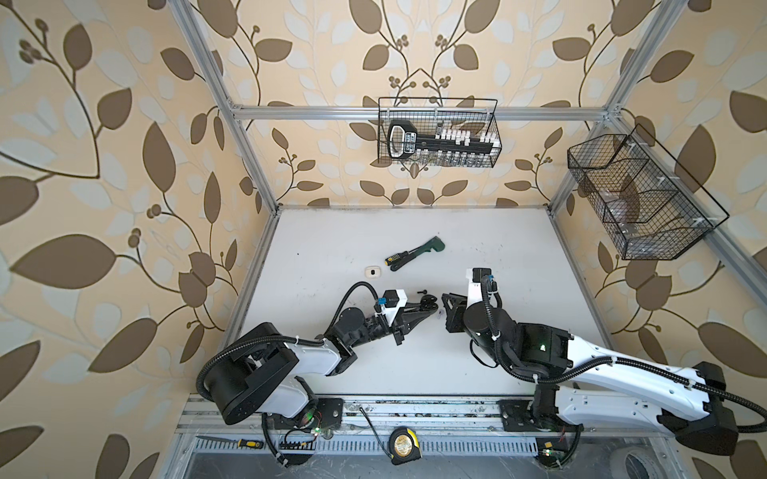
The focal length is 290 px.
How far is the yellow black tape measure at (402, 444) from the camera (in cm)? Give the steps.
Edges: (387, 450), (418, 439)
Physical span ~ 7.6 cm
Span in the image = sqrt((418 - 387)**2 + (450 - 439)**2) = 33 px
Distance from the camera = focal length * physical span / span in the image = 290 * 7.6 / 33 = 66.8 cm
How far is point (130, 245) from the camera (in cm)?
60.5
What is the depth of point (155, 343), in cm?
66.5
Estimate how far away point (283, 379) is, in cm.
46.6
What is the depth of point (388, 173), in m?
1.129
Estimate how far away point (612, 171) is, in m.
0.885
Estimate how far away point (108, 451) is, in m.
0.561
